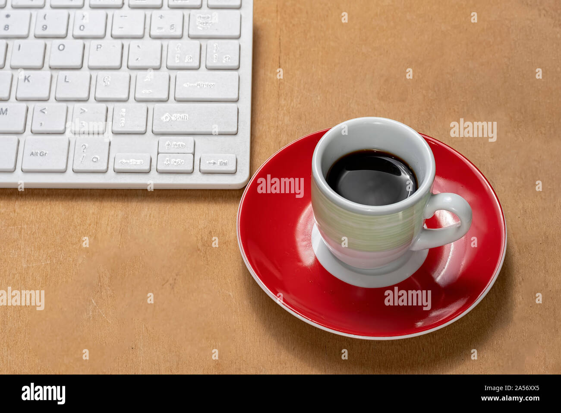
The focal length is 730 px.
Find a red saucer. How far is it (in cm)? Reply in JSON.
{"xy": [356, 304], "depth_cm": 30.8}
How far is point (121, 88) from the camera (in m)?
0.34
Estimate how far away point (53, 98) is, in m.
0.35
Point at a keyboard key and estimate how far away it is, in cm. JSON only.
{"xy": [196, 119], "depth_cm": 34.2}
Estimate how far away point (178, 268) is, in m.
0.33
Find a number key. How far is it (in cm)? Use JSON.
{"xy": [52, 23], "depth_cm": 35.8}
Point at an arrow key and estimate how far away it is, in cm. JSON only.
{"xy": [218, 163], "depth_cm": 33.6}
